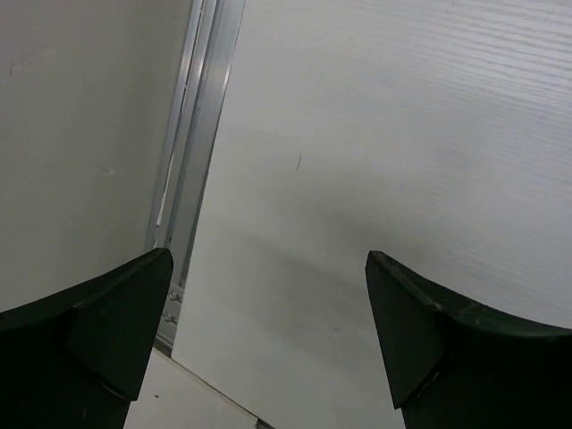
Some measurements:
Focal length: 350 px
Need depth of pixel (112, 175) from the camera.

34.5 cm

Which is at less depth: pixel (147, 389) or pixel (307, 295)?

pixel (307, 295)

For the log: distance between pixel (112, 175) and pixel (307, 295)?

22.3 cm

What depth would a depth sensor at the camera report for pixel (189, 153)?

34.4 cm

